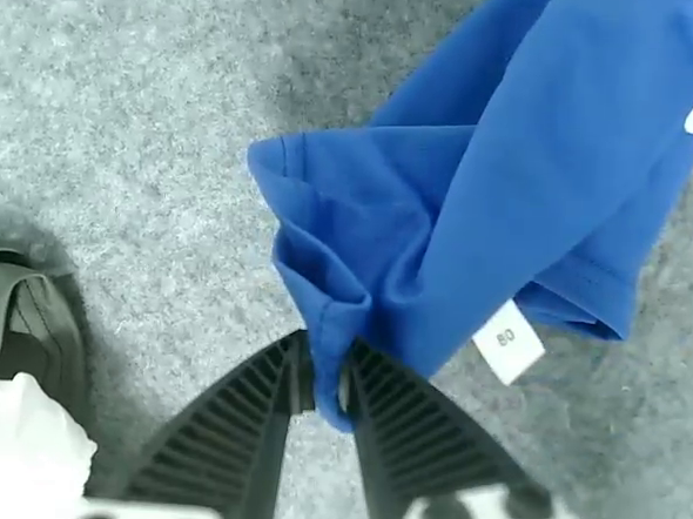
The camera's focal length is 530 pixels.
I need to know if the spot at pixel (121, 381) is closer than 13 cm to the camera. no
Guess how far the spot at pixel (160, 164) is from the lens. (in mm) approx. 210 mm
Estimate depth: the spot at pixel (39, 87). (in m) approx. 0.20 m
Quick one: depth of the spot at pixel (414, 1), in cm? approx. 19 cm
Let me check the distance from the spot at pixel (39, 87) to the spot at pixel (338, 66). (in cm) approx. 11 cm
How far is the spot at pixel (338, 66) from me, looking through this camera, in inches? approx. 8 in
